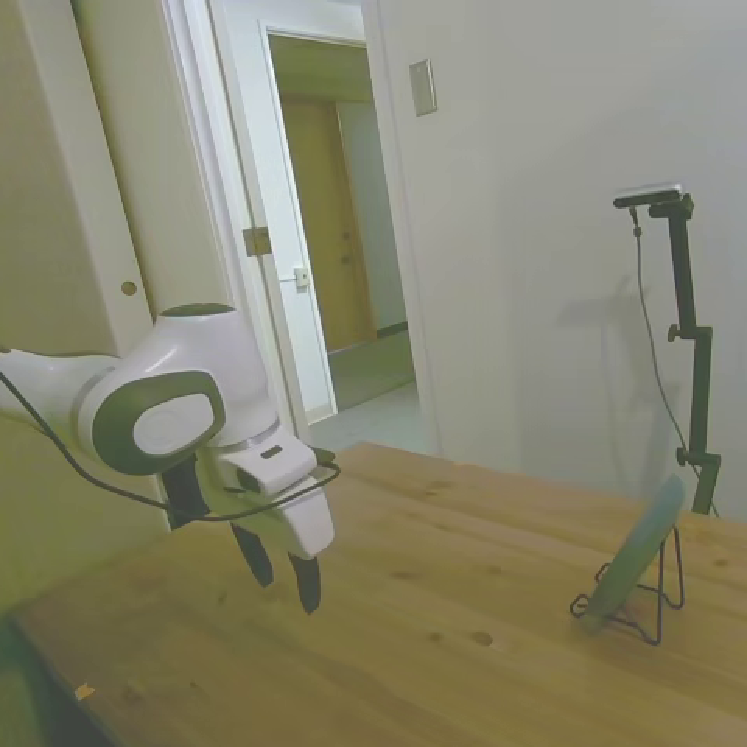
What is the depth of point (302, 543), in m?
0.59
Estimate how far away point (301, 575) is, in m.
0.65
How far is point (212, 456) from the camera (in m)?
0.60
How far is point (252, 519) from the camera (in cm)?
65.2
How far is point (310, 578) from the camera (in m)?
0.66
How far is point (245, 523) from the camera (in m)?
0.67
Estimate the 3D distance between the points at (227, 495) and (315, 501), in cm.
13.1
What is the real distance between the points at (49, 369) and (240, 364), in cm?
17.1
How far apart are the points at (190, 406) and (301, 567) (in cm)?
22.1
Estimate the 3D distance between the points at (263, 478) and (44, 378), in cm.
21.7
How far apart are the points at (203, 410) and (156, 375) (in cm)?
4.8
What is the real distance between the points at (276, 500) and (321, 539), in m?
0.06
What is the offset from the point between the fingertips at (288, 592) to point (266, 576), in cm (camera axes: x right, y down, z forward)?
-3.2, -1.1, 2.3
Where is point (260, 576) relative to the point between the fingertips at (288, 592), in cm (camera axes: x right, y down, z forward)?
-3.8, -1.3, 1.6
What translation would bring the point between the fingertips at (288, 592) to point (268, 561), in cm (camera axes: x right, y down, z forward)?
-3.0, -3.0, 2.2
